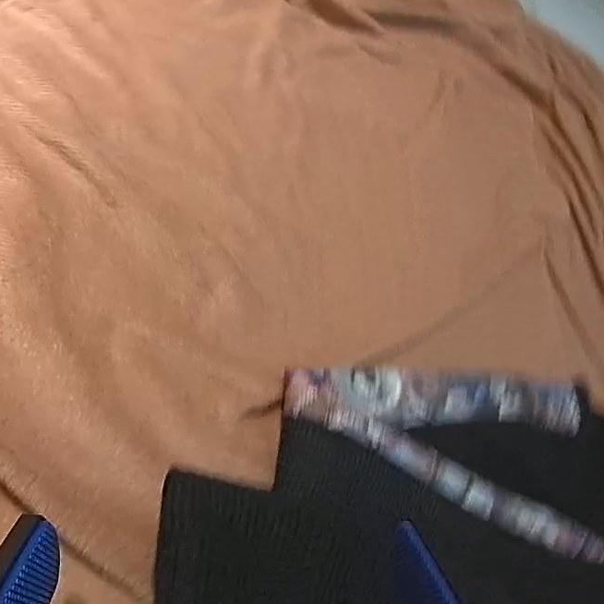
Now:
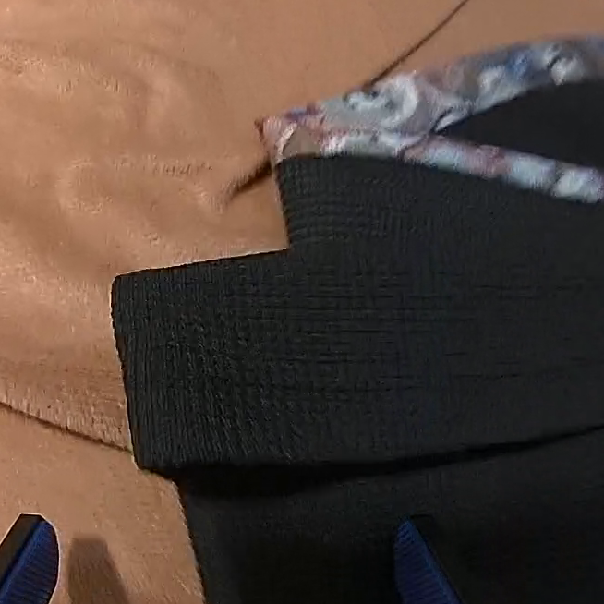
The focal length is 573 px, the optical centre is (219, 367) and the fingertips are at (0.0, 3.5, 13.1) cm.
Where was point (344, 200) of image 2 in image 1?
[327, 467]
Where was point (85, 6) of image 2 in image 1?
[181, 168]
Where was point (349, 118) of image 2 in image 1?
[351, 399]
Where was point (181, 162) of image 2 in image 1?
[217, 371]
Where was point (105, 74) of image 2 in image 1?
[181, 255]
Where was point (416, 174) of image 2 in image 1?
[380, 465]
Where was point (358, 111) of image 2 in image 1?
[358, 394]
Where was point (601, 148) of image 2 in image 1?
[510, 470]
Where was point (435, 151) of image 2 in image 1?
[398, 449]
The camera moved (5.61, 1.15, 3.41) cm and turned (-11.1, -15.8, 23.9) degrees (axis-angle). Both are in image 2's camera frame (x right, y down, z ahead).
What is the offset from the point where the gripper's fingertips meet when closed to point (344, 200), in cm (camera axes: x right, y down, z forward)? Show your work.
In image 1: (327, 467)
Lens distortion: small
Without the rotation = (327, 467) rotated by (11.1, 15.8, -23.9) degrees = (510, 270)
Parallax in x = 510 - 344 = 166 px
Pixels from centre = 510 - 219 = 291 px
Depth = (focal length * move right - pixels from centre * move ahead) / parallax = (573 * 5.61 - 291 * 3.41) / 166 = (3214.53 - 992.31) / 166 = 2222.22 / 166 = 13.4 cm
Right of the camera ~ 3.1 cm
Down from the camera ~ -4.1 cm
Offset = (right, down, depth) - fingertips = (3.1, -4.1, 13.4) - (0.0, 3.5, 13.1) = (3.1, -7.6, 0.3) cm
Between the fingers? no
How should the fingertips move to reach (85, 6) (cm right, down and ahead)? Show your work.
In image 1: (181, 168)
Lens distortion: too large to triangulate
Estimated depth ~ 19.3 cm
Right of the camera ~ -5.4 cm
Down from the camera ~ -14.6 cm
Offset = (right, down, depth) - fingertips = (-5.4, -14.6, 19.3) - (0.0, 3.5, 13.1) = (-5.4, -18.1, 6.2) cm
Between the fingers? no
